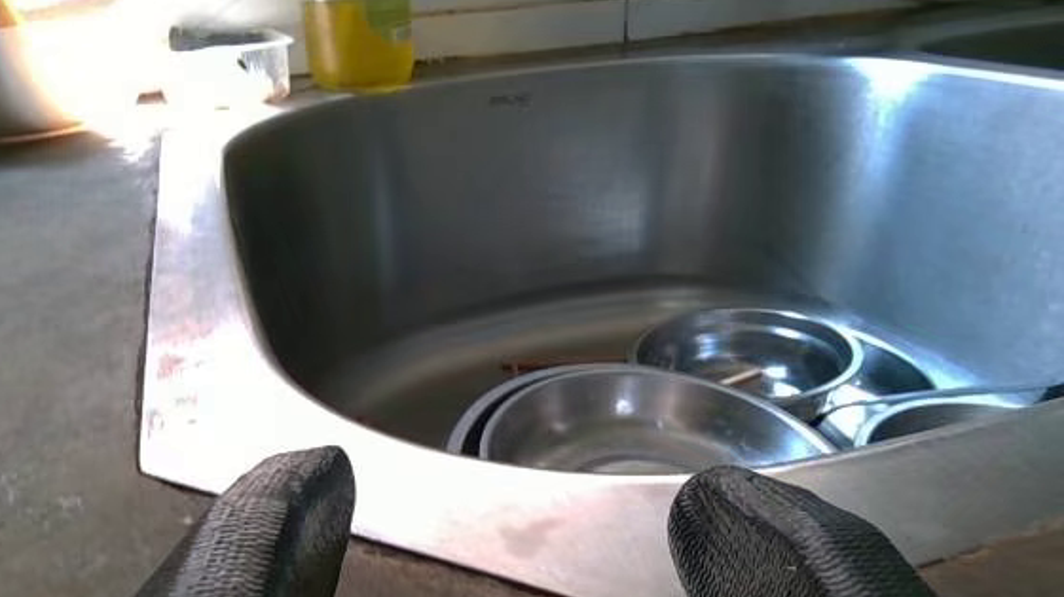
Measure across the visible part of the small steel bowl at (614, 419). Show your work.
Physical size ~ 15.7 cm
Edges: (490, 419), (795, 419)
Size in the image = 795 - 490 = 305 px
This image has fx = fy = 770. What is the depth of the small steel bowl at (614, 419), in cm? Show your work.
Distance from the camera = focal length * physical size / size in the image = 770 * 15.7 / 305 = 39.6 cm
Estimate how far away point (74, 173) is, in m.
0.36
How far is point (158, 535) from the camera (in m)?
0.13
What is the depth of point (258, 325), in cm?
20.2
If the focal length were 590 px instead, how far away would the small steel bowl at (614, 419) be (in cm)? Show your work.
Distance from the camera = focal length * physical size / size in the image = 590 * 15.7 / 305 = 30.4 cm
